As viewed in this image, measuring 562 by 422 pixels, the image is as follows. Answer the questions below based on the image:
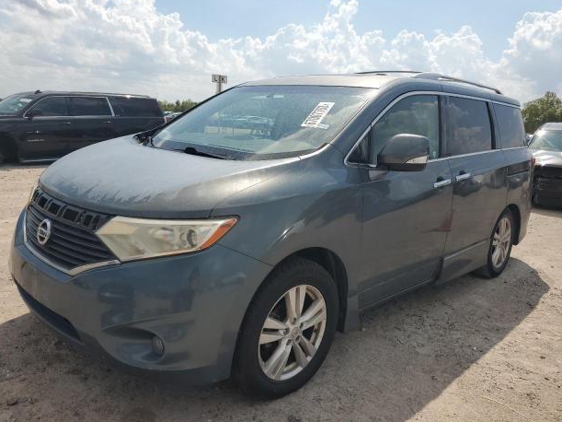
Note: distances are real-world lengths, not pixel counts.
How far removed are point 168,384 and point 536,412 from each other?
2.08 metres

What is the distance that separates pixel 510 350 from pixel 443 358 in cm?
58

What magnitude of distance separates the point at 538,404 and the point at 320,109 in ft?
7.23

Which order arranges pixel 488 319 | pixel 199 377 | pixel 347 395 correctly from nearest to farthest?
1. pixel 199 377
2. pixel 347 395
3. pixel 488 319

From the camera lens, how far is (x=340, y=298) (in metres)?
2.98

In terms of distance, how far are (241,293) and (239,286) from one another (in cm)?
4

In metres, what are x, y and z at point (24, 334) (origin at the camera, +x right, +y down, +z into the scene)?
(-1.66, 0.79, 3.12)

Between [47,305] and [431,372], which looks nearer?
[47,305]

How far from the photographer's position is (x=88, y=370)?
2.79m

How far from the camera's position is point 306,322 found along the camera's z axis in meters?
2.70

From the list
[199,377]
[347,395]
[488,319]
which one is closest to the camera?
[199,377]

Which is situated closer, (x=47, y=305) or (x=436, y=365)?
(x=47, y=305)

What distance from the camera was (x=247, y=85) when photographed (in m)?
4.03

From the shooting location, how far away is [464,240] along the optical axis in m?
4.04

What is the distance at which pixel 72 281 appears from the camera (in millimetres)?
2257

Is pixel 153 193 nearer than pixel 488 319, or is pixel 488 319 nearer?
pixel 153 193

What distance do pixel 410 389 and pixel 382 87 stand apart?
190 cm

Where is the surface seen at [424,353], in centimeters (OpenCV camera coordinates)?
(98, 97, 334)

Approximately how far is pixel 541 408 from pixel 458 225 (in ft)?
4.82

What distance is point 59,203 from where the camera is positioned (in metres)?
2.52

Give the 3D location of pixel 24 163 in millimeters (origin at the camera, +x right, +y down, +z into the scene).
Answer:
(-5787, -1069, 10919)

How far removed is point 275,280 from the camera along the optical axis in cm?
242

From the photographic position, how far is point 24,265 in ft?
8.49
